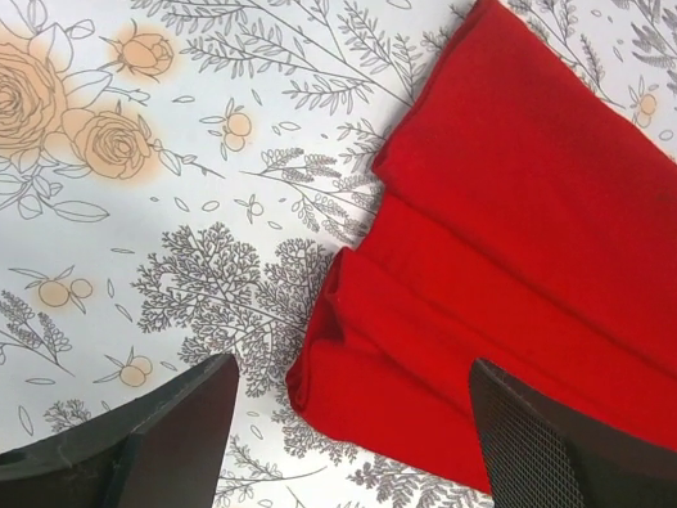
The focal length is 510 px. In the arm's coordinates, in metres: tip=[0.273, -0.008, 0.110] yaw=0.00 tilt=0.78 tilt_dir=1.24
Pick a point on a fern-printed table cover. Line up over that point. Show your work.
Fern-printed table cover: at (162, 152)
Spot straight below the gripper: (290, 317)
Offset right in the picture ≈ -0.054 m
Offset up in the picture ≈ 0.073 m
Picture right, in the arm's axes = (cos(yaw), sin(yaw)) = (cos(0.00), sin(0.00)) = (1.000, 0.000)
Picture up, in the arm's axes = (-sin(yaw), cos(yaw)) = (0.000, 1.000)
Move = offset right × picture right + offset up × picture up = -0.054 × (1.000, 0.000) + 0.073 × (0.000, 1.000) = (-0.054, 0.073) m
Target = tip + move = (0.273, -0.008) + (-0.054, 0.073) = (0.219, 0.065) m
Length of the move = √((-0.054)² + 0.073²) = 0.091 m
Lined up before moving (within 0.02 m)? 0.091 ≥ 0.02, so no
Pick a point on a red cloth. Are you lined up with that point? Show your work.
Red cloth: at (538, 244)
Spot straight below the gripper: (290, 317)
Offset right in the picture ≈ 0.129 m
Offset up in the picture ≈ 0.034 m
Picture right, in the arm's axes = (cos(yaw), sin(yaw)) = (cos(0.00), sin(0.00)) = (1.000, 0.000)
Picture up, in the arm's axes = (-sin(yaw), cos(yaw)) = (0.000, 1.000)
Move = offset right × picture right + offset up × picture up = 0.129 × (1.000, 0.000) + 0.034 × (0.000, 1.000) = (0.129, 0.034) m
Target = tip + move = (0.273, -0.008) + (0.129, 0.034) = (0.402, 0.026) m
Length of the move = √(0.129² + 0.034²) = 0.133 m
Lined up (within 0.02 m)? 0.133 ≥ 0.02, so no
